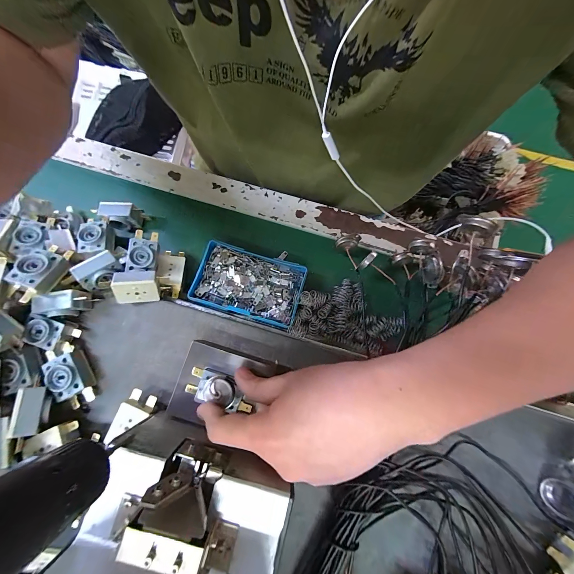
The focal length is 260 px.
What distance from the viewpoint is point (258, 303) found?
291mm

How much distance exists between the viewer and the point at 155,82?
280mm

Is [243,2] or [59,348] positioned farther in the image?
[59,348]

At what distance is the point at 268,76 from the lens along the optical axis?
0.234 metres

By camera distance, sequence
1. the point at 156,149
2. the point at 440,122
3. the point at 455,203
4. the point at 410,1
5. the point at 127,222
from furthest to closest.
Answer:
the point at 455,203, the point at 156,149, the point at 127,222, the point at 440,122, the point at 410,1

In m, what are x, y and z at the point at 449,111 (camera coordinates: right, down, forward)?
(0.132, -0.143, 0.208)

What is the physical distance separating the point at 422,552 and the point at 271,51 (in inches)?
17.94

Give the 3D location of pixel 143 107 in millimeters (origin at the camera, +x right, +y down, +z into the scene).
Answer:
(-279, -350, 500)

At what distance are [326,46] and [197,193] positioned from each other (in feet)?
0.664

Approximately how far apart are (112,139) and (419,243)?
0.588 metres

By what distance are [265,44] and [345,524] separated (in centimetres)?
39.7

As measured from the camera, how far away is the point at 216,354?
0.782 ft

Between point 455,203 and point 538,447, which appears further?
point 455,203

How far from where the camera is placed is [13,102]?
6.43 inches

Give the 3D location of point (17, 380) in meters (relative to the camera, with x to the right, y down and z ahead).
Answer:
(-0.243, 0.084, 0.232)

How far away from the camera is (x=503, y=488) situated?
23.9 cm

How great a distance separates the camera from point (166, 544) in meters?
0.140

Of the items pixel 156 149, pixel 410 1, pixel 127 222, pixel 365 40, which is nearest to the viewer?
pixel 410 1

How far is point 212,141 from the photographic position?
1.112ft

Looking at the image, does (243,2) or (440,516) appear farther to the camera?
(440,516)

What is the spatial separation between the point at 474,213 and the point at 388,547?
0.705m

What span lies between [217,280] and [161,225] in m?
0.104

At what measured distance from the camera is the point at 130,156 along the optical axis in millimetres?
331
